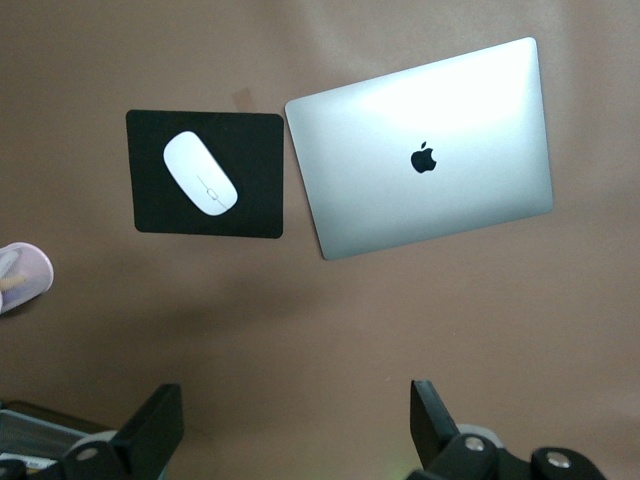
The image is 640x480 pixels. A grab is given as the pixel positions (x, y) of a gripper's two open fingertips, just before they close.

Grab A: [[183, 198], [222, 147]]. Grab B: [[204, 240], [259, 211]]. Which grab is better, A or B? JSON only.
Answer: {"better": "A", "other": "misses"}

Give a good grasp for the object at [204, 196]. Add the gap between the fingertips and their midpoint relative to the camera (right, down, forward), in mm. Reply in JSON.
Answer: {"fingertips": [[180, 190], [224, 156]], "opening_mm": 76, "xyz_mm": [-157, -92, 503]}

